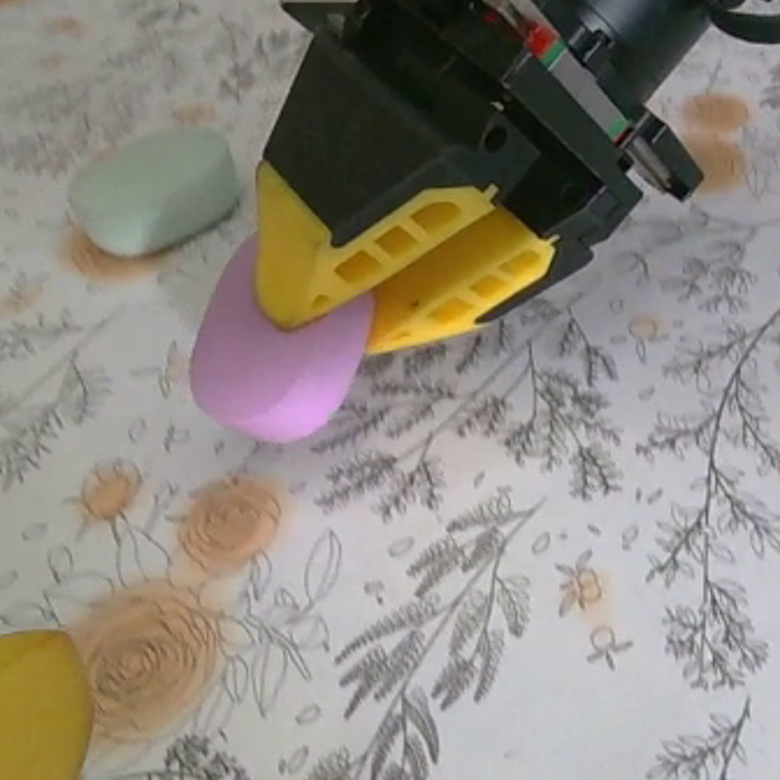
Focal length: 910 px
- Taking x to grow rightward, would the offset dx = x_object - x_centre for the lilac-pink oval plastic charging case at (x=272, y=384) be negative or positive? Format: JSON
- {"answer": "negative"}
- Moving the lilac-pink oval plastic charging case at (x=272, y=384) away from the photo's centre by pulling: which side is the puller on, left or right? Format: JSON
- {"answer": "left"}
